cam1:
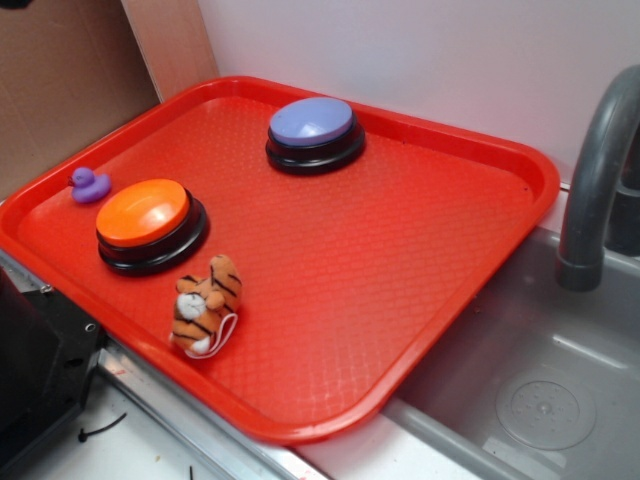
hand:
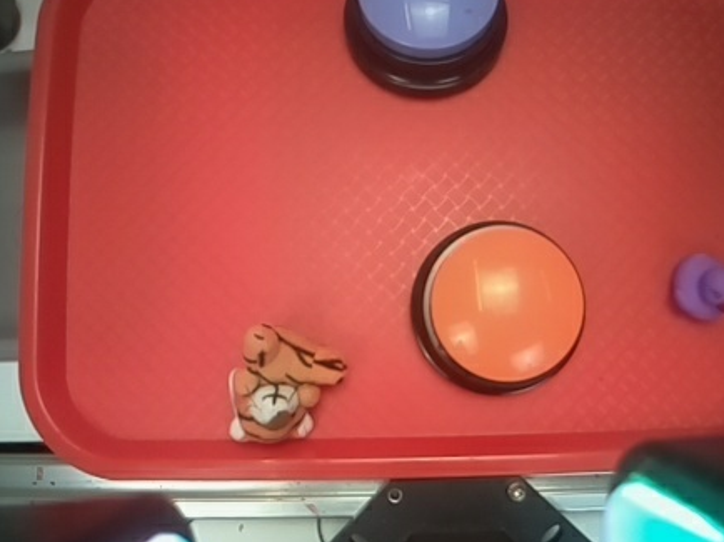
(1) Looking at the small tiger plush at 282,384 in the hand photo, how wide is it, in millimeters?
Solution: ~45 mm.
